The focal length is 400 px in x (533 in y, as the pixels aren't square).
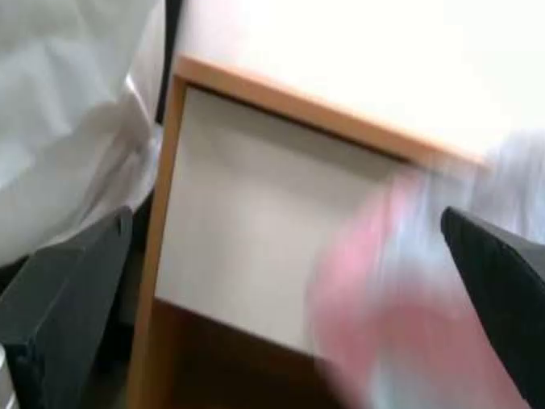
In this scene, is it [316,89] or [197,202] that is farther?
[316,89]

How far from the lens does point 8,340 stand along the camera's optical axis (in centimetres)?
7.2

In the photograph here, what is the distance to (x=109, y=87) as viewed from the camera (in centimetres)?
18.7

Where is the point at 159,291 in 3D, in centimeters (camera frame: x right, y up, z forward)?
(-11.1, -6.4, 38.1)

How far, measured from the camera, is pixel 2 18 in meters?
0.14

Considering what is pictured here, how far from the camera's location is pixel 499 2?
0.61 meters

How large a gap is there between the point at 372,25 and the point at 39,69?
559 mm

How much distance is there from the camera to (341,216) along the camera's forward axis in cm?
34.6

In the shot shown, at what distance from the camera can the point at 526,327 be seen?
9.6 cm

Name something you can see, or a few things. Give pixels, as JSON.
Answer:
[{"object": "bag", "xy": [427, 310]}]

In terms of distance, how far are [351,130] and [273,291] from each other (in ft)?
0.44

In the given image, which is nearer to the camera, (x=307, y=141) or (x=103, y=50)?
(x=103, y=50)

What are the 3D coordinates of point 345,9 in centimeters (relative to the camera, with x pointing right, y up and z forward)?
(11.3, 22.9, 62.5)

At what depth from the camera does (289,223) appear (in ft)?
1.16

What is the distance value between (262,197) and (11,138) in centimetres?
21.5

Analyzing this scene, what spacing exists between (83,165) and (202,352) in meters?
0.41

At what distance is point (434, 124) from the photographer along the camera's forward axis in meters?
0.66

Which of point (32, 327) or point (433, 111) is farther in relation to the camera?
point (433, 111)
